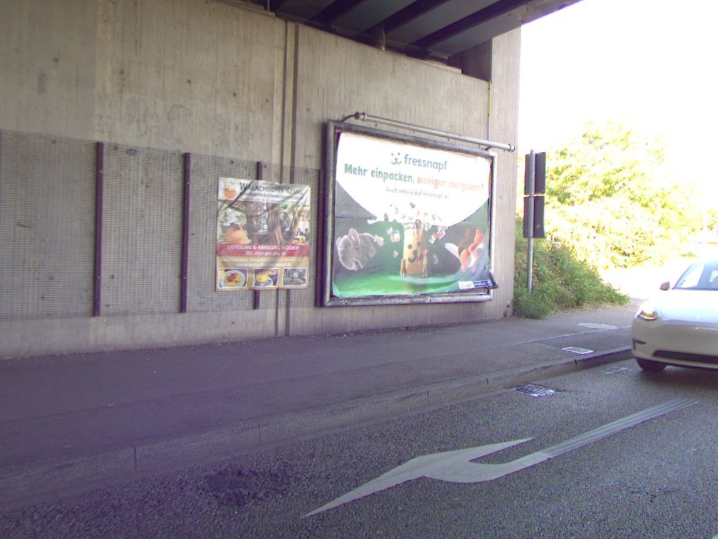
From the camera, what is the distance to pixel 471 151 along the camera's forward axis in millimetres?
11253

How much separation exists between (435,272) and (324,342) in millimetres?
2994

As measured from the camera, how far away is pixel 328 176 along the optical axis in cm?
937

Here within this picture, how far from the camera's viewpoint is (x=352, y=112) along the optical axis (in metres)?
9.36

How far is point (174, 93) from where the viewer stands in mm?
8051

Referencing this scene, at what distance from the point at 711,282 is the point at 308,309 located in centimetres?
632

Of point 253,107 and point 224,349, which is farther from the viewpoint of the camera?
point 253,107

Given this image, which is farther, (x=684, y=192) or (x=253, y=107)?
(x=684, y=192)

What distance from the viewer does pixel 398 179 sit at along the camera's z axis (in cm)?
1025

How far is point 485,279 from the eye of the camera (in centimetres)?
1137

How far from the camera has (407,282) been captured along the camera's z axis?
34.3 ft

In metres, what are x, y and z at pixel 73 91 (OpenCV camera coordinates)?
(-3.31, -1.99, 7.34)

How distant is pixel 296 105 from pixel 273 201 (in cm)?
144

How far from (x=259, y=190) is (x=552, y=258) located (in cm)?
1096

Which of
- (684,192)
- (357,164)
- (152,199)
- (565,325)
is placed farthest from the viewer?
(684,192)

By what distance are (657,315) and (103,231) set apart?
7.12 meters

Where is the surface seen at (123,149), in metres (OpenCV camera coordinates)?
(-2.86, -1.42, 7.67)

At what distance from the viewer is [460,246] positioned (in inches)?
440

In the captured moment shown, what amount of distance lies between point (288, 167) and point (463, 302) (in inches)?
167

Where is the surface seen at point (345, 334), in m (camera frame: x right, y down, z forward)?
(-0.19, 0.93, 9.45)

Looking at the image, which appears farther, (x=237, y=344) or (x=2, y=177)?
(x=237, y=344)

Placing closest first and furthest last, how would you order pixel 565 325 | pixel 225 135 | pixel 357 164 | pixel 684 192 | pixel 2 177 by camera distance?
pixel 2 177, pixel 225 135, pixel 357 164, pixel 565 325, pixel 684 192

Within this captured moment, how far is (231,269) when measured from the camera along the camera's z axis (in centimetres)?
863
